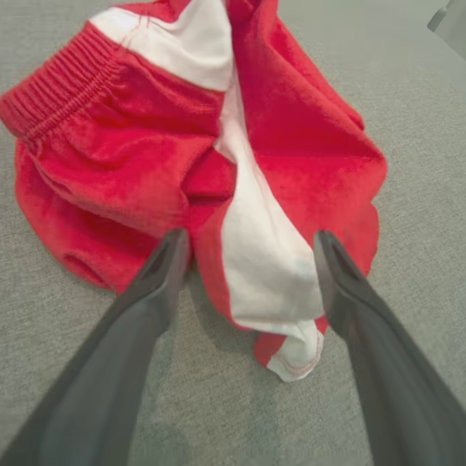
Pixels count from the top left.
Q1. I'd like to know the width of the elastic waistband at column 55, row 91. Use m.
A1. 0.019

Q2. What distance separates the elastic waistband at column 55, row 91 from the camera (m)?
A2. 0.110

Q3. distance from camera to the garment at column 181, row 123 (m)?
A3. 0.129

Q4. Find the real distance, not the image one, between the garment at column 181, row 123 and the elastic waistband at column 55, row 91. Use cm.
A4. 4.6

